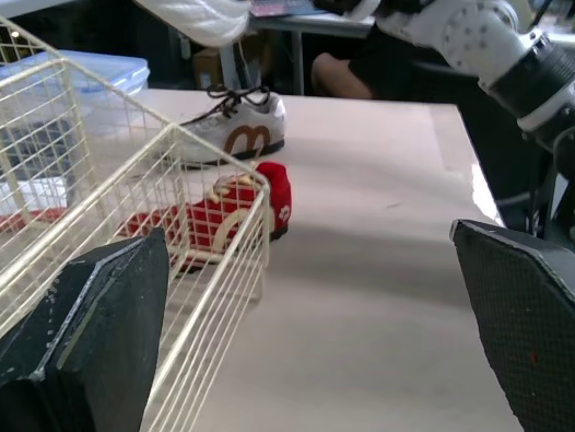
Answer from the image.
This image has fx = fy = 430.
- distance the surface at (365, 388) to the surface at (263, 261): 12.4 centimetres
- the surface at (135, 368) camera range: 7.5 centimetres
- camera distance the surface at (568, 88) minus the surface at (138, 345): 25.0 centimetres
